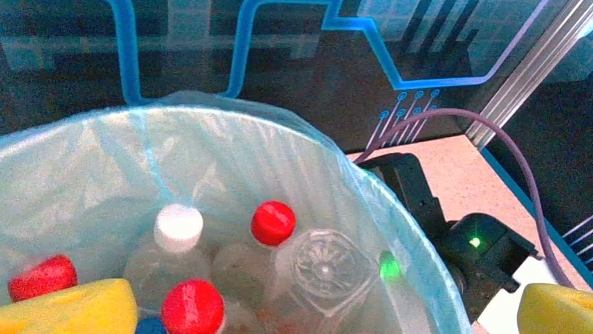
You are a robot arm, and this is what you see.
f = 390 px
<question>The teal liner at pixel [80, 181]: how far in front of the fingers, along the direction the hand points (mm)?</question>
<answer>116 millimeters</answer>
<question>In the left-right direction, how far is the teal liner at pixel [80, 181] from the fingers (mm)?</question>
<answer>left: 136 millimeters</answer>
